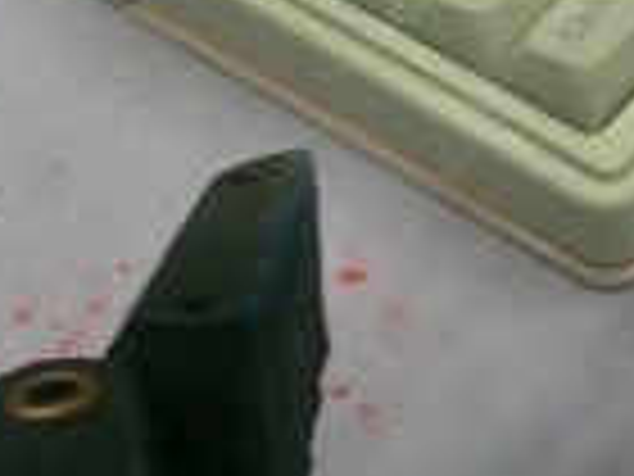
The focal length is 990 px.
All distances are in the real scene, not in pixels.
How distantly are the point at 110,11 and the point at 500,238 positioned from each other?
0.345ft

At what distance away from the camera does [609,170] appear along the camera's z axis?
133 millimetres

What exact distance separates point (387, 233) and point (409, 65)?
2.9cm

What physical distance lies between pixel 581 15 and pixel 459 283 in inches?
1.76

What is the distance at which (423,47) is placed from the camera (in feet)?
0.50

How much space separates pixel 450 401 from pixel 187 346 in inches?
2.84

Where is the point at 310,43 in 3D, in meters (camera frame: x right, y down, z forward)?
(0.000, -0.031, 0.162)

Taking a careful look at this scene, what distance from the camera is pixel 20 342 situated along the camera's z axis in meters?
0.17

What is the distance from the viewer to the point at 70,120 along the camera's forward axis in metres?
0.20

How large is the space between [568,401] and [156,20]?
117mm

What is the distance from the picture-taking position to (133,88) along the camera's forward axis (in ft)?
0.66

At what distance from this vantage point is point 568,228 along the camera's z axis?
0.461 ft

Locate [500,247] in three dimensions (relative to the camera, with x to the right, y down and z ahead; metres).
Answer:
(0.030, 0.002, 0.156)

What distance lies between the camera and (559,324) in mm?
145

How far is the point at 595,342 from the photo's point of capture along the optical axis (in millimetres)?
142

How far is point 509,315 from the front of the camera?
149 millimetres

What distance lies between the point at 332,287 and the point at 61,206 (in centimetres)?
5.8

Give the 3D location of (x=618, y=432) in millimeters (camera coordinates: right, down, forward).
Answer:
(43, 27, 133)
